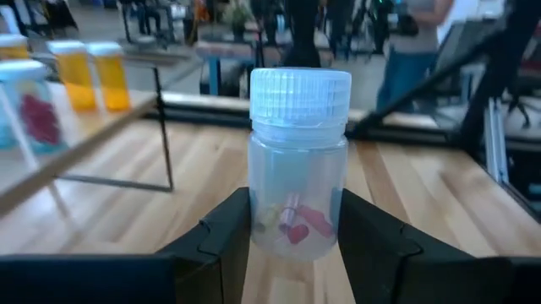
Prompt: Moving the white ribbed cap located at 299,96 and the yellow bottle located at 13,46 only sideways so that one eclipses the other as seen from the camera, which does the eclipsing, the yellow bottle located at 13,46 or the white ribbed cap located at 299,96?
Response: the white ribbed cap

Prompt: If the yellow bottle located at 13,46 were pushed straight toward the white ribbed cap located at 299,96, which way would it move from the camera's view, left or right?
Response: right

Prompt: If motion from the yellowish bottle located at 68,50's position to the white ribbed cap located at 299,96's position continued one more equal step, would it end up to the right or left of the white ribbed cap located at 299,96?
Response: right

